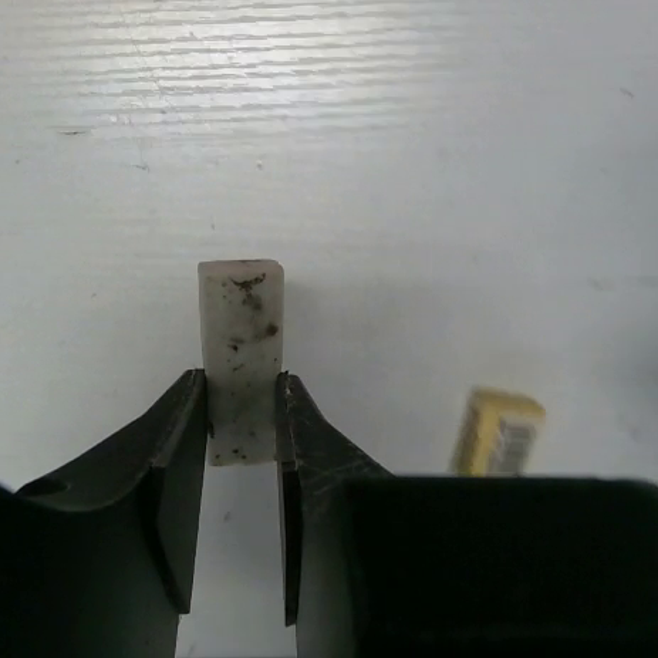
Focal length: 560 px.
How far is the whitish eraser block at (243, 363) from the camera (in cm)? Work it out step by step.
Actual size ≈ 1.9 cm
Opposite edges: (203, 363), (282, 363)
Size in pixels = 282 - 203 = 79 px
Distance = focal length * actual size / size in pixels = 560 * 1.9 / 79 = 13.5 cm
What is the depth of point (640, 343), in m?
0.19
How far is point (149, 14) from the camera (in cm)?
16.9
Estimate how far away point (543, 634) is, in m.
0.03
